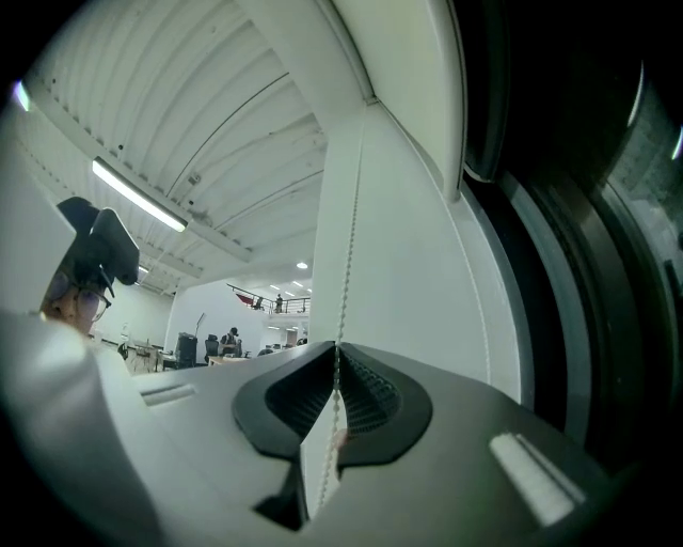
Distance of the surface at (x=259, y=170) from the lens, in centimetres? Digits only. 107
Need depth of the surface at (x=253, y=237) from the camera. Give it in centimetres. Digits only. 186
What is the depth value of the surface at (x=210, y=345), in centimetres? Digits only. 305
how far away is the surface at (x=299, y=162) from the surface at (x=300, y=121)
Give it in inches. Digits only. 12
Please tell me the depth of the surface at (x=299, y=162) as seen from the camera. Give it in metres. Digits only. 1.04
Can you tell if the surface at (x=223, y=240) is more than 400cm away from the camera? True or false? False.
